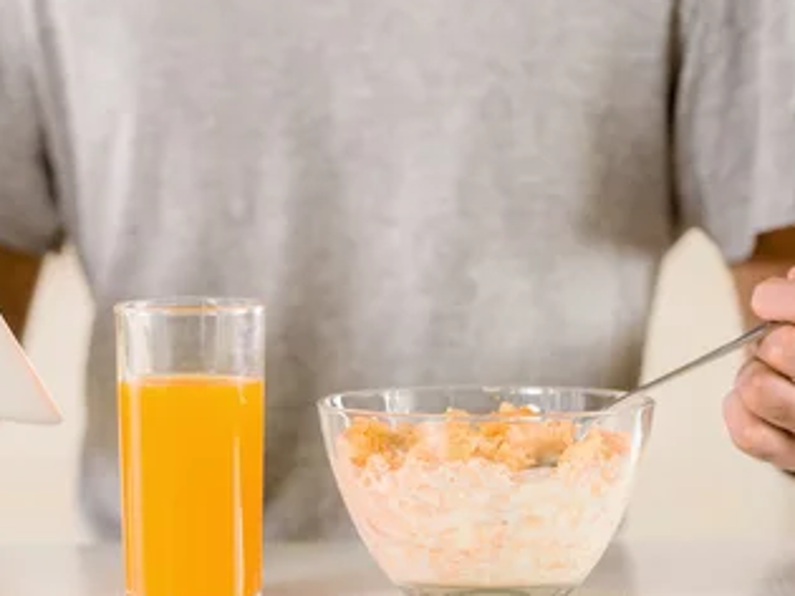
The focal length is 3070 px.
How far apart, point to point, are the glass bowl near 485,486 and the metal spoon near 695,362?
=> 14.3 centimeters
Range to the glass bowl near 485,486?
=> 129.3 centimeters
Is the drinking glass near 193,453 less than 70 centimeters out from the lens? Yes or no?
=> no
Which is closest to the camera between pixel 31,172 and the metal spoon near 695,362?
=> the metal spoon near 695,362
